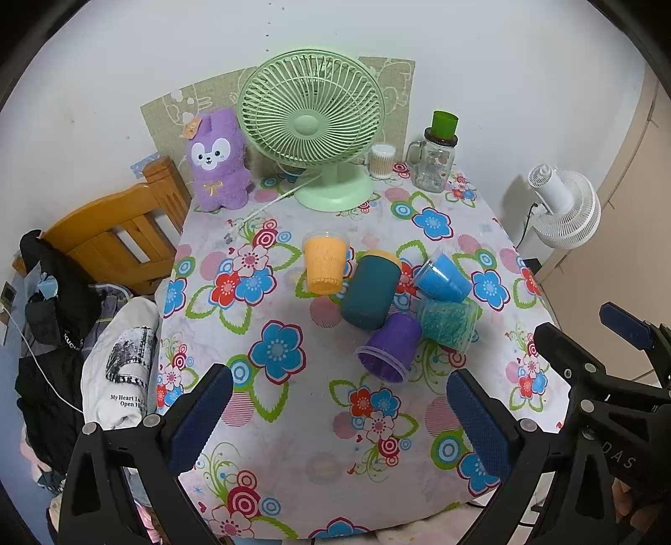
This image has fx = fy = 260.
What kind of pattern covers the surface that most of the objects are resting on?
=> The surface is covered with a colourful floral pattern on a pale background.
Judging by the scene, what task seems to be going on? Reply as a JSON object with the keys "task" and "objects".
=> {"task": "handling or sorting", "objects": "cups"}
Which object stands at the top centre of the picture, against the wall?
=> It is a pale green electric fan.
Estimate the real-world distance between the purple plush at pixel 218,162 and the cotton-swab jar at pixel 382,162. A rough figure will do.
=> about 35 centimeters
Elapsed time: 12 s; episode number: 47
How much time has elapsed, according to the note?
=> 12 seconds
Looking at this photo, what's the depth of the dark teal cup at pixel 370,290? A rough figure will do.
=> about 36 centimeters
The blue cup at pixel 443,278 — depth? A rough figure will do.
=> about 36 centimeters
